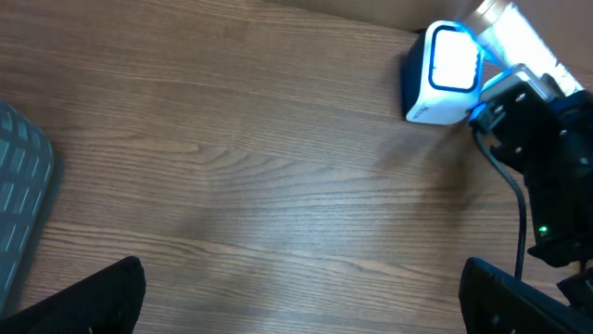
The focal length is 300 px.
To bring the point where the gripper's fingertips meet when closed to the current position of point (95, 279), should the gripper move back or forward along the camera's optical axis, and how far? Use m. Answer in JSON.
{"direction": "back", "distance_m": 0.021}

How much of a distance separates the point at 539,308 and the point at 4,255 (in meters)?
0.400

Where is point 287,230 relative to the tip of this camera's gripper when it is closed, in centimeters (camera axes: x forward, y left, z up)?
(29.7, 1.3, -4.8)

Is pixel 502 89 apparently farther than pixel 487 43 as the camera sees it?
No

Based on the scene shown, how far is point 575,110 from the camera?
0.898 feet

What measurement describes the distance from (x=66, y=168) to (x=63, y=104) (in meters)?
0.089

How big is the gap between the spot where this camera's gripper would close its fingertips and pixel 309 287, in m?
0.306

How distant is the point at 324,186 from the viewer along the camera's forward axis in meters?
0.415

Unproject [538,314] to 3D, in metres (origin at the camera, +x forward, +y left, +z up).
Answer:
(0.062, -0.050, -0.031)

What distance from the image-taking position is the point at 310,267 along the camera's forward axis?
38.5 centimetres

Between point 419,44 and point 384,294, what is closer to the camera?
point 384,294

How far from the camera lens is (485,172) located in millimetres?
459

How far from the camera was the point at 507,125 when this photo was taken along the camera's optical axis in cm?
29.4

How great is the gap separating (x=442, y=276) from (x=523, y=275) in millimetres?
127

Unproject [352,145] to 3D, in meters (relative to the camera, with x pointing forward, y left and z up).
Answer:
(0.438, -0.078, 0.033)

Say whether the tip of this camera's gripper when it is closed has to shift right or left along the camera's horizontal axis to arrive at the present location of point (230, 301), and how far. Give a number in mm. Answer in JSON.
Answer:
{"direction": "left", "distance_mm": 82}

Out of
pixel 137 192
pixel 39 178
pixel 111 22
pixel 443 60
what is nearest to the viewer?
pixel 39 178

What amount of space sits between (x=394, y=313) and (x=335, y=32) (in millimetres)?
421

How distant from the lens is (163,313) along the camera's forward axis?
13.71 inches

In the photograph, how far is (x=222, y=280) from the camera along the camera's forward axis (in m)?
0.366

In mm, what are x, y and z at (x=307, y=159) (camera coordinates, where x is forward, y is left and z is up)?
(422, -12, 12)

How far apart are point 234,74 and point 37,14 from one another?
0.939ft

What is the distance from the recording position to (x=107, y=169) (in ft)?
1.245

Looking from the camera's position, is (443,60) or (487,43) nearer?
(487,43)

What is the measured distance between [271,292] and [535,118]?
0.338m

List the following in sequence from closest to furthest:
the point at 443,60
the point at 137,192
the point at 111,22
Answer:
the point at 137,192, the point at 443,60, the point at 111,22

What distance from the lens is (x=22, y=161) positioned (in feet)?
0.930
